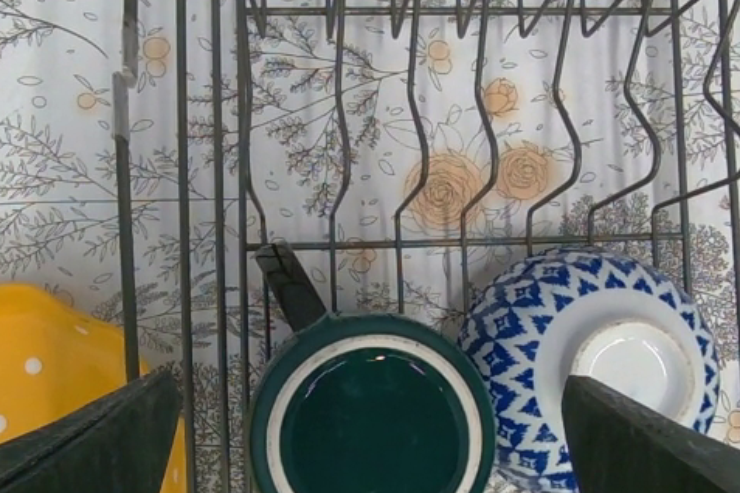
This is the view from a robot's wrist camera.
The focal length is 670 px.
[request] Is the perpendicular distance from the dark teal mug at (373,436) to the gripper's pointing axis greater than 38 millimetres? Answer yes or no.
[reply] Yes.
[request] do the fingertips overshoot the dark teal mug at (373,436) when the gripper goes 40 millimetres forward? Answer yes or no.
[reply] Yes.
